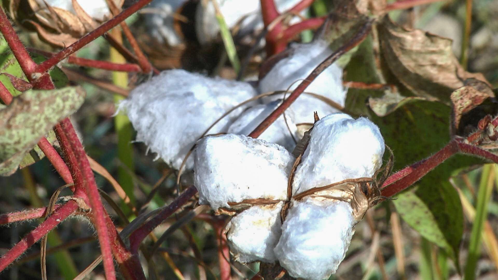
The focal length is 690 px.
Measure the width of the fluffy cotton lock at (181,110) from the image. Round it.
Answer: 3 cm
Q: distance between the red stem at (311,79) and the fluffy cotton lock at (181,110)? Round it.
Answer: 4 cm
Tell me the width of the dried curled leaf at (422,61) in the real world. Round it.
Answer: 2 cm
Which has the larger distance to the camera, the red stem at (311,79) or the green grass blade at (123,131)?
Answer: The green grass blade
